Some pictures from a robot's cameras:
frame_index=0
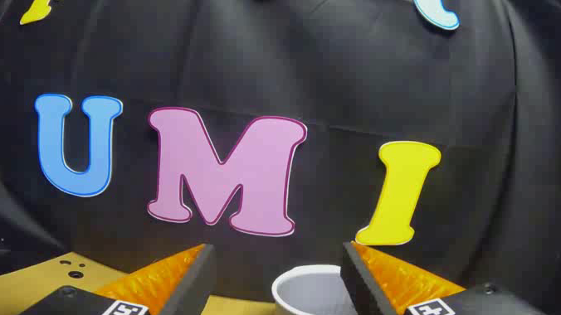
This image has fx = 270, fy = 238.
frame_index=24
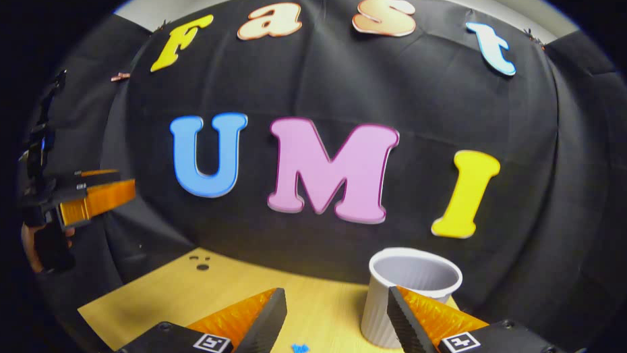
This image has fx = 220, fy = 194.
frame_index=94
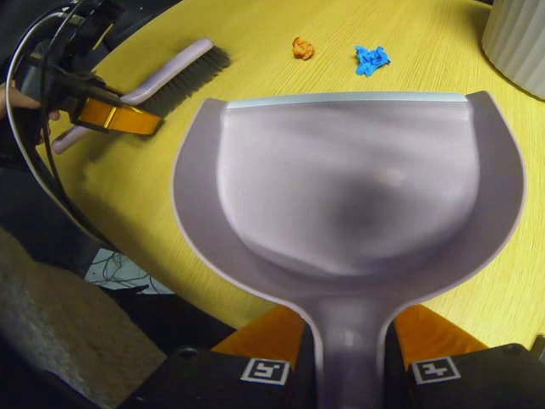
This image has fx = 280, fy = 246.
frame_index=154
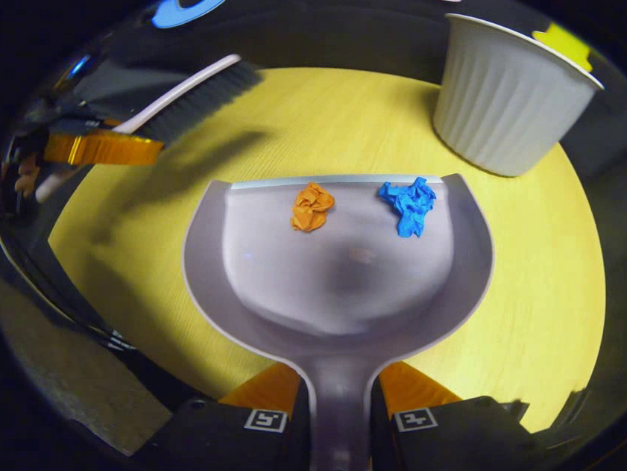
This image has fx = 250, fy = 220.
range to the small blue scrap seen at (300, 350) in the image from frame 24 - 0.355 m
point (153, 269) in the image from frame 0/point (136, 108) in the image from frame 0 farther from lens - Point (136, 108) in the image from frame 0
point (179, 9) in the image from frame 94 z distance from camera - 0.537 m
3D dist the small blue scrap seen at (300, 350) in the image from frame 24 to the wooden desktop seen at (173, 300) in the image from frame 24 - 0.432 m
